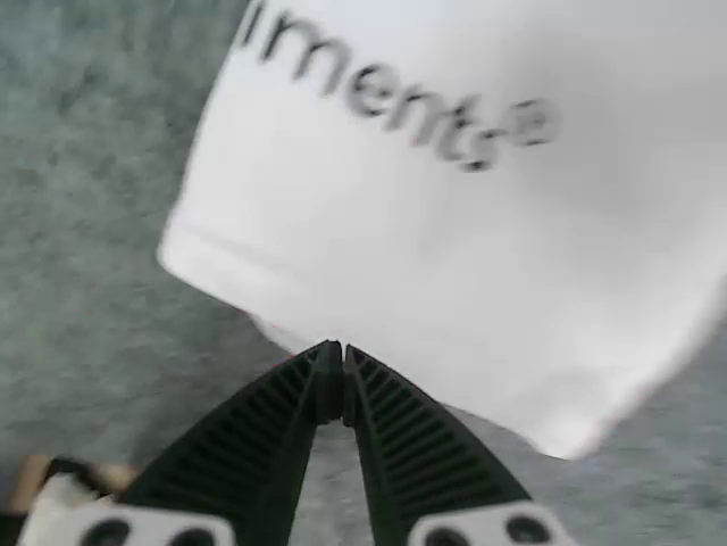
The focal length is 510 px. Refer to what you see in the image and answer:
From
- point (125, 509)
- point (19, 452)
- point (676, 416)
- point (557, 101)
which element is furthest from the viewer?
point (19, 452)

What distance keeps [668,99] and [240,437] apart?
0.135 metres

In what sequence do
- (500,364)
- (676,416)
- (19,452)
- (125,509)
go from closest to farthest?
(125,509)
(500,364)
(676,416)
(19,452)

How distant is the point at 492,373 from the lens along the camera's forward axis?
163 mm

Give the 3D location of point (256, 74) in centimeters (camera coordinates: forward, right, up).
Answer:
(13.3, -3.1, 5.1)

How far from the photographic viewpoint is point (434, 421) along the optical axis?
10.1 cm

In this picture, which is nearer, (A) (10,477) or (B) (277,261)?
(B) (277,261)

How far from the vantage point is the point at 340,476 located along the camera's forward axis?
0.809ft

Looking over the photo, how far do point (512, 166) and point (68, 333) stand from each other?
0.192 meters

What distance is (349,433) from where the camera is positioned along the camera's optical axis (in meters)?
0.233

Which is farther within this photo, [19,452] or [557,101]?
[19,452]

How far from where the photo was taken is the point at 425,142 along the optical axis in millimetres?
144

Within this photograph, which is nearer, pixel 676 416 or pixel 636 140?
pixel 636 140

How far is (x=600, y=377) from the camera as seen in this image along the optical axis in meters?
0.163

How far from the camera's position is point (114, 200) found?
0.620 ft

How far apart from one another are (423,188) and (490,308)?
1.68 inches

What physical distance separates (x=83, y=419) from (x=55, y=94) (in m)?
0.148

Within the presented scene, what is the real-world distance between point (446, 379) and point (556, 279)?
4.6 cm

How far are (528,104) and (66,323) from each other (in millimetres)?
199

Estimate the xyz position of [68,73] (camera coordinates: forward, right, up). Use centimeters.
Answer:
(16.9, -10.1, 6.6)

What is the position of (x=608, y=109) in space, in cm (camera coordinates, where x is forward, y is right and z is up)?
(13.9, 6.3, 4.4)

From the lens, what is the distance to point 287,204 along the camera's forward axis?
14.6 centimetres

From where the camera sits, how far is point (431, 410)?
105mm
